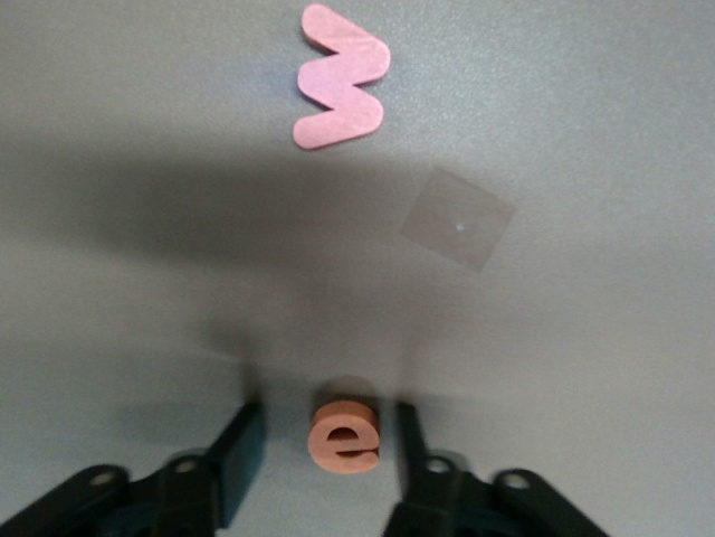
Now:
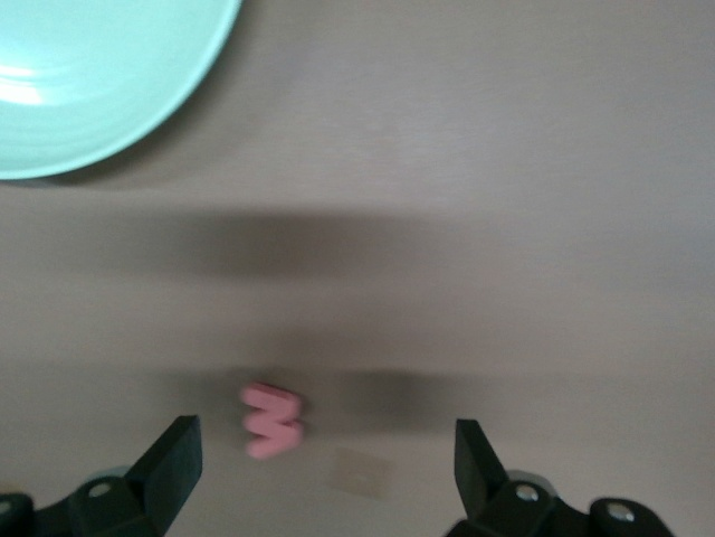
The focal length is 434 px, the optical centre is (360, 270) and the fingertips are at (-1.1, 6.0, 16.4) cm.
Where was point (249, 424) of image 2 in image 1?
[304, 83]
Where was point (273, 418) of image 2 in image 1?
[343, 68]
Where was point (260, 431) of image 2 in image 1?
[317, 94]
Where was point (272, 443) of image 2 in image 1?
[332, 117]
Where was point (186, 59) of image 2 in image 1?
out of view
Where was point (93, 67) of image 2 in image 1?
out of view
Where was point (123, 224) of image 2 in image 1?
out of view
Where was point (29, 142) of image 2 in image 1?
out of view
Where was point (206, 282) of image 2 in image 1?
out of view
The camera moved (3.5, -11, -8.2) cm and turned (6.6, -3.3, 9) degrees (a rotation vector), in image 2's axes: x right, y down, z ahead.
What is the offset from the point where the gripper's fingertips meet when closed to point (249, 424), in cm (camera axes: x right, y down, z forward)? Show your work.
In image 1: (304, 83)
Lens distortion: small
Corrected for the turn = (304, 83) rotated by (-6.6, 3.3, -9) degrees = (308, 149)
Disparity in y = 149 - 424 = -275 px
Pixels from centre = 149 - 270 = -121 px
Depth = (focal length * move down - pixels from centre * move ahead) / disparity = (434 * (-11) - (-121) * (-8.2)) / (-275) = (-4774 - 992.2) / (-275) = -5766.2 / (-275) = 21.0 cm
Right of the camera = (x - centre x) * depth / focal length = (249 - 360) * 21.0 / 434 = -5.4 cm
Down from the camera = (y - centre y) * depth / focal length = (424 - 270) * 21.0 / 434 = 7.5 cm
From the fingertips = (right, down, depth) - fingertips = (-5.4, 7.5, 21.0) - (-1.1, 6.0, 16.4) = (-4.3, 1.5, 4.6) cm
If I closed now, would that point be between the fingertips? no
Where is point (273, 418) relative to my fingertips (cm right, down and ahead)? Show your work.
In image 1: (343, 68)
Lens distortion: small
Corrected for the turn = (343, 68) rotated by (-6.6, 3.3, -9) degrees = (342, 129)
Disparity in y = 129 - 418 = -289 px
Pixels from centre = 129 - 270 = -141 px
Depth = (focal length * move down - pixels from centre * move ahead) / disparity = (434 * (-11) - (-141) * (-8.2)) / (-289) = (-4774 - 1156.2) / (-289) = -5930.2 / (-289) = 20.5 cm
Right of the camera = (x - centre x) * depth / focal length = (273 - 360) * 20.5 / 434 = -4.1 cm
Down from the camera = (y - centre y) * depth / focal length = (418 - 270) * 20.5 / 434 = 7.0 cm
From the fingertips = (right, down, depth) - fingertips = (-4.1, 7.0, 20.5) - (-1.1, 6.0, 16.4) = (-3.0, 1.0, 4.1) cm
If I closed now, would that point be between the fingertips? no
